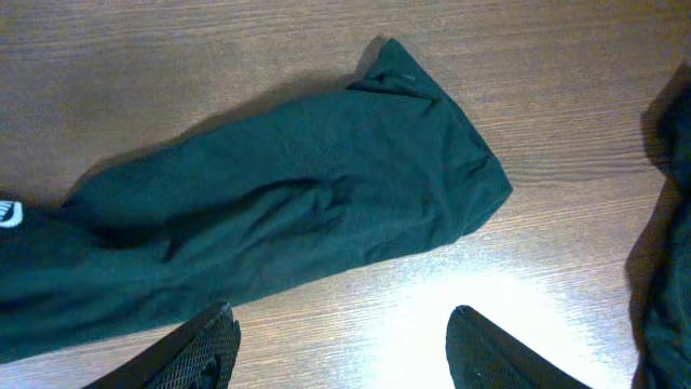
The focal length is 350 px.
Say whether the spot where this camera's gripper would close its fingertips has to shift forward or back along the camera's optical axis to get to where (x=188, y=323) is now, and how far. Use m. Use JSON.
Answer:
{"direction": "back", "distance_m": 0.017}

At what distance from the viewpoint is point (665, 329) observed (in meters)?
0.303

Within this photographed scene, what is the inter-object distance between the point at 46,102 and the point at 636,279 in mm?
536

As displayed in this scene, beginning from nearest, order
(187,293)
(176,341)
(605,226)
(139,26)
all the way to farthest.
1. (176,341)
2. (187,293)
3. (139,26)
4. (605,226)

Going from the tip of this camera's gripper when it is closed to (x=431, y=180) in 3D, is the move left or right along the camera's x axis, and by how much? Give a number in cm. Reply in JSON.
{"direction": "right", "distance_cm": 7.1}

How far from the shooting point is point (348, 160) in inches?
11.21

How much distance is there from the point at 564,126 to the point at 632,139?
0.070m

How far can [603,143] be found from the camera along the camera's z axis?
327 mm

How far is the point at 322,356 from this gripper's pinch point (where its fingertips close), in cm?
21.7

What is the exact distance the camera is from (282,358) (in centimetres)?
28.4

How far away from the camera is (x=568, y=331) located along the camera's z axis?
31.0cm

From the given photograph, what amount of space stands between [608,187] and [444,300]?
190 mm

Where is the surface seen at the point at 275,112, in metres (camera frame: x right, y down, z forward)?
(-0.053, -0.065, 0.282)

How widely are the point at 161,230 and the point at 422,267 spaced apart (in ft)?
0.707

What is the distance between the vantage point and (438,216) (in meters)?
0.280

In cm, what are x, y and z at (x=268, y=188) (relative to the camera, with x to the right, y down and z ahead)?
(-6.0, -0.4, 28.4)

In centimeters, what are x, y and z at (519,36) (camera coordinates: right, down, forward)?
(16.7, -14.8, 32.7)

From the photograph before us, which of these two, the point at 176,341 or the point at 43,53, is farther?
the point at 43,53

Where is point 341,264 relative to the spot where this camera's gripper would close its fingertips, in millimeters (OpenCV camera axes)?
(0, 23, 193)

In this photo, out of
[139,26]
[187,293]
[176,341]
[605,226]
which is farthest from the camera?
[605,226]

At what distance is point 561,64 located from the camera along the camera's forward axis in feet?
1.080

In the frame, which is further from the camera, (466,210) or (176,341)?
(466,210)

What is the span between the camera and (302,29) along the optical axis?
0.308 metres

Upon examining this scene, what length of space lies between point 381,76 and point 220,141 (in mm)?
143

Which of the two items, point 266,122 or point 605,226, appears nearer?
point 266,122

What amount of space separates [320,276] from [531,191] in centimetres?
20.4

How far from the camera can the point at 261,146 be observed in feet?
0.926
